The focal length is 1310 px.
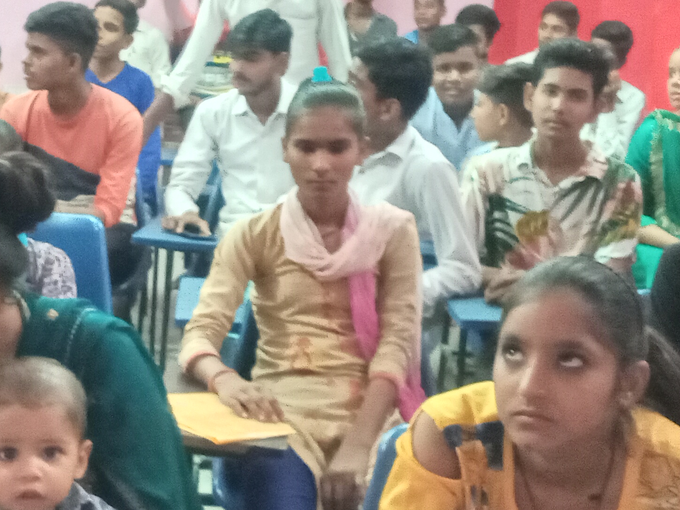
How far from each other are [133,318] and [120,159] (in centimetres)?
73

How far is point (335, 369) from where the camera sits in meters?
2.77

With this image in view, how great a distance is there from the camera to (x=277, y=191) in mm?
4147

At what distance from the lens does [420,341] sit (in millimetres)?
2820

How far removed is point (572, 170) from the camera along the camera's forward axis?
11.6 ft

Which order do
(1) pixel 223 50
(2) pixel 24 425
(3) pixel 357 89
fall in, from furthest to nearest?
(1) pixel 223 50, (3) pixel 357 89, (2) pixel 24 425

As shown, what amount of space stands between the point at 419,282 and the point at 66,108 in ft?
6.50

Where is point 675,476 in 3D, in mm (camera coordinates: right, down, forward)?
(389, 260, 1588)

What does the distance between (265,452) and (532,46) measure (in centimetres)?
602

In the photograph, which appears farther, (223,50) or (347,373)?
(223,50)

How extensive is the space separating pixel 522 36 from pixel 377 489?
22.1 ft

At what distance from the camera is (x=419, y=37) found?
8.41 m

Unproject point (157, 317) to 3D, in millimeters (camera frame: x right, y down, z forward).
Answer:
(-703, 241, 5007)

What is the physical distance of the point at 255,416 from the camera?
245cm

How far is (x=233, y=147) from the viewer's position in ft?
13.8

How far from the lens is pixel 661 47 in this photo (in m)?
5.77

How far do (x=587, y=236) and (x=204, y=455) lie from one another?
59.1 inches

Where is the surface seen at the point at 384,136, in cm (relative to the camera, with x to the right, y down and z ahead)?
(11, -31, 351)

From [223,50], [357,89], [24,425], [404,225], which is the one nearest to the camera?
[24,425]

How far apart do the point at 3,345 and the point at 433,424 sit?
0.55m

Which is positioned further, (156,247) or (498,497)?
(156,247)

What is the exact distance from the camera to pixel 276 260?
2.79m

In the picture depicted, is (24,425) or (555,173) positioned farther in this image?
(555,173)
